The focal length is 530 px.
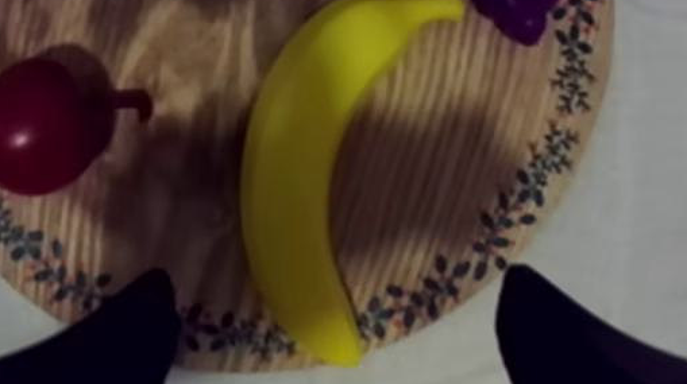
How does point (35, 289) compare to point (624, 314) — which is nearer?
point (35, 289)

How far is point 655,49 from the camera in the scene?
219 mm

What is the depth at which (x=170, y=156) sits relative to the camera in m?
0.193

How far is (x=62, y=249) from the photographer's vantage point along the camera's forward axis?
18.7cm

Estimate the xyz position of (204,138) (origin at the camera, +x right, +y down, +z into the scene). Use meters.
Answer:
(-0.053, -0.020, 0.194)

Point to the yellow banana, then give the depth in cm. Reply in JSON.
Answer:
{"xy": [294, 166], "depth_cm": 16.8}

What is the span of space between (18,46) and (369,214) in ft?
0.513

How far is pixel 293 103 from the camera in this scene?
0.165 meters

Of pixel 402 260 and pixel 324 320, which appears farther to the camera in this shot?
pixel 402 260

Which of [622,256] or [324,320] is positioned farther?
[622,256]

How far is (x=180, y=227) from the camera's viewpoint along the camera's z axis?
198 millimetres

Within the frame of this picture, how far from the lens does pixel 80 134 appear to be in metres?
0.155

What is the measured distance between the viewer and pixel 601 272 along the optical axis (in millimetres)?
246

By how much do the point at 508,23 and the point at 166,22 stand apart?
0.129m

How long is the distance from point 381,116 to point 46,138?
0.123 metres

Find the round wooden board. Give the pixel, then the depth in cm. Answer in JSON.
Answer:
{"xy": [429, 166], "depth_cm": 20.8}

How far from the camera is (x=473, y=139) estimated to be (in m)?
0.207

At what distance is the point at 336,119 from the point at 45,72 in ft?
0.322

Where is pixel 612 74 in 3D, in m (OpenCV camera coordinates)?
(0.125, -0.055, 0.218)
